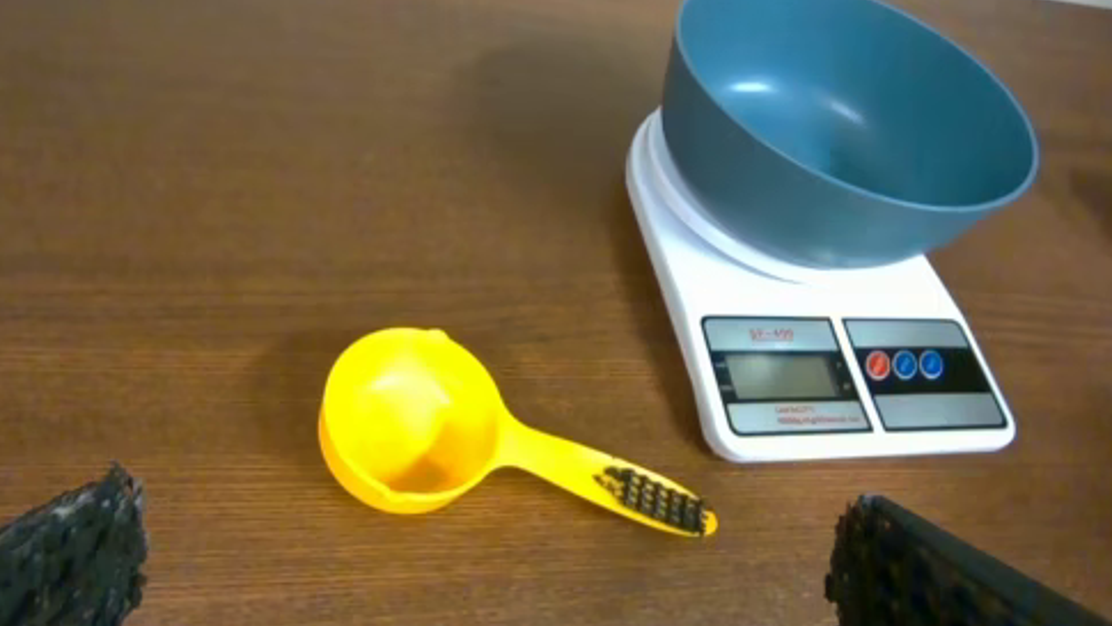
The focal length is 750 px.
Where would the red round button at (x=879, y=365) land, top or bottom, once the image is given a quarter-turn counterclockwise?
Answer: Top.
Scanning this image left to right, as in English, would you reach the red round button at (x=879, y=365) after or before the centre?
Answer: After.
